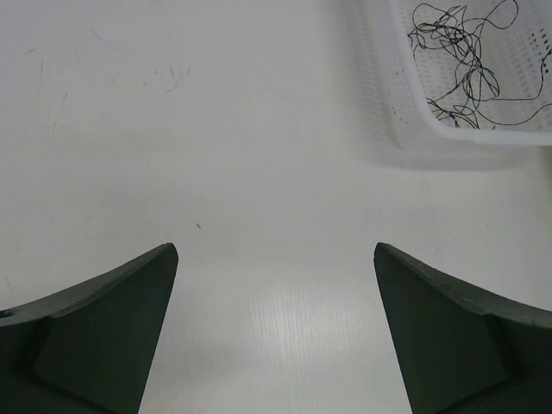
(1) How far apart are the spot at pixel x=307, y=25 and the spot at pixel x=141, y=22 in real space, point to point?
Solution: about 23.5 centimetres
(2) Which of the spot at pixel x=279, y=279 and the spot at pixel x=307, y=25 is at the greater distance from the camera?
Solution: the spot at pixel x=307, y=25
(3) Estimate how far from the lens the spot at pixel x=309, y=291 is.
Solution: about 37.9 centimetres
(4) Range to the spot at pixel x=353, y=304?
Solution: about 38.4 centimetres
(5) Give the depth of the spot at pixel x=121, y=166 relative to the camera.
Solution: about 38.3 centimetres
